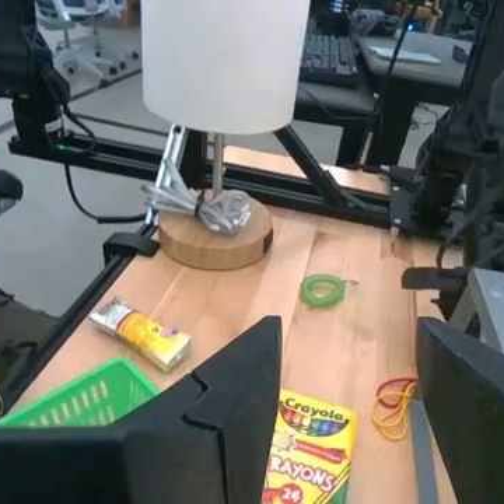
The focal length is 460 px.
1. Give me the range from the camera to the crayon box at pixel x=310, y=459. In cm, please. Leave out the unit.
32.9
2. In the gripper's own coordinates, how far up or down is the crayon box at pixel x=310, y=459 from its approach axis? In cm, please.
down: 19.9
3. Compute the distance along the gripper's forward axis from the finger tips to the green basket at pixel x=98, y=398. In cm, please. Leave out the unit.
18.0
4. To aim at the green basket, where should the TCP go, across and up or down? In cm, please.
left: 17.1 and down: 16.1
